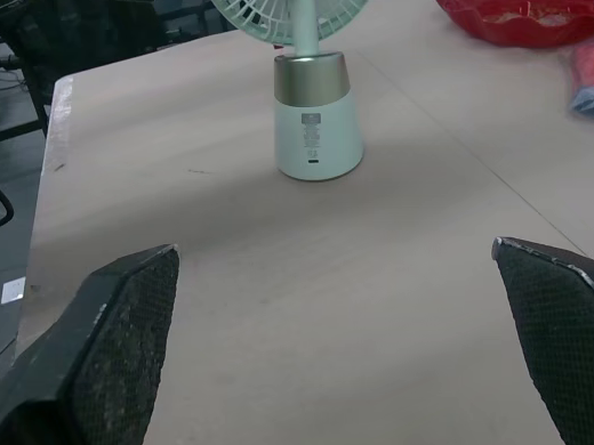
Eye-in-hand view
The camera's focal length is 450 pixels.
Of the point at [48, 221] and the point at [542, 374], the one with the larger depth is the point at [48, 221].
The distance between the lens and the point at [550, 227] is 31.7cm.
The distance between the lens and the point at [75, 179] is 45.0cm.
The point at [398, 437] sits 23.3cm from the camera.
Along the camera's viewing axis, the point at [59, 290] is 34.4cm out.
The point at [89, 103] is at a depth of 57.2cm.
